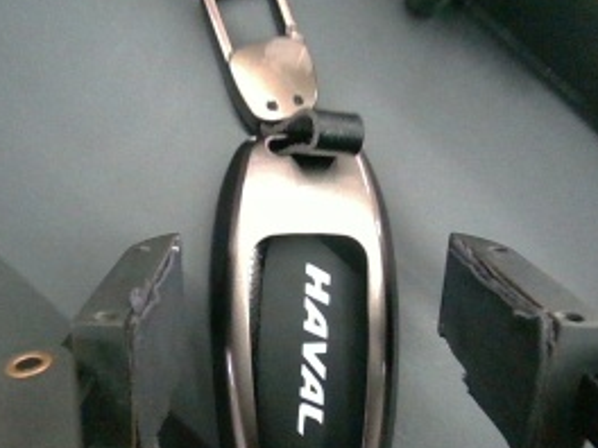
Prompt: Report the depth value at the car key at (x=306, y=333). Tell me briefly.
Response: About 8.5 cm from the camera.

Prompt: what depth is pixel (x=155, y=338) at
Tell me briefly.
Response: 7.5 cm from the camera.

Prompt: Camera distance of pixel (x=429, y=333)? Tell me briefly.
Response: Somewhere near 12.5 cm.

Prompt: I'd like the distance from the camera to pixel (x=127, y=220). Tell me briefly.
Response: About 11.8 cm.

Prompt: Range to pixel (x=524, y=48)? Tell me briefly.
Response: Pixel (x=524, y=48) sits about 14.0 cm away.

